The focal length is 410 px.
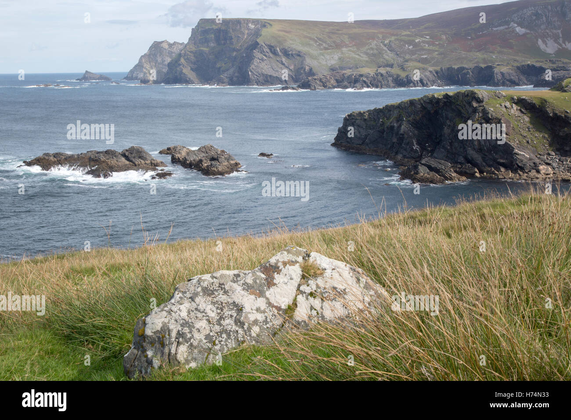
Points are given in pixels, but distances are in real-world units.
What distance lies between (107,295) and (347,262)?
4.00 meters

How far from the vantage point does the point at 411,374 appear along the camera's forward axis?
3.30m

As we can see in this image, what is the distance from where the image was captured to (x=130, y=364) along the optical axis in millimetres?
4578

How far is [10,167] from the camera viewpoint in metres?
55.7

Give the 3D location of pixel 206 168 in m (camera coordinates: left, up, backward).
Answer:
(11.10, 5.91, -57.78)

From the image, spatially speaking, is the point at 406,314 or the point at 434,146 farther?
the point at 434,146

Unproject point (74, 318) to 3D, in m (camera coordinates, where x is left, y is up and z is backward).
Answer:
(3.18, -1.64, -6.18)

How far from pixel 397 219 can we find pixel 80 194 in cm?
4498

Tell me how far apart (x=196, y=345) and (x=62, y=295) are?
3.45 meters

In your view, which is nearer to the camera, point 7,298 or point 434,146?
point 7,298

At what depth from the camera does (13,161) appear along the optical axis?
58562mm

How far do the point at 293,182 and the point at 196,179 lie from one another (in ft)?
42.4

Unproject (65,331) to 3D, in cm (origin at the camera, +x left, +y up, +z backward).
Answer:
(324, -179, -604)

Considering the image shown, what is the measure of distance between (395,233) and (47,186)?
52143mm

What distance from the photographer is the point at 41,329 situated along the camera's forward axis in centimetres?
615

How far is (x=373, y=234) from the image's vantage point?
8.91 meters

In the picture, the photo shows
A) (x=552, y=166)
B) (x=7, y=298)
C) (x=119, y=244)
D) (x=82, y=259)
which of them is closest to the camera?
(x=7, y=298)

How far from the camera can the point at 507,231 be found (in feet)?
23.7

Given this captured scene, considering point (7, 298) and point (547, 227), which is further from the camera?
point (7, 298)

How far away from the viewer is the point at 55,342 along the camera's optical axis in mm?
5805

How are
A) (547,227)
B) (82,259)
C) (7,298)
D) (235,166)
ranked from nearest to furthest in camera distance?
(547,227), (7,298), (82,259), (235,166)

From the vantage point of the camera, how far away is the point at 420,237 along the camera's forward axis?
24.9 ft
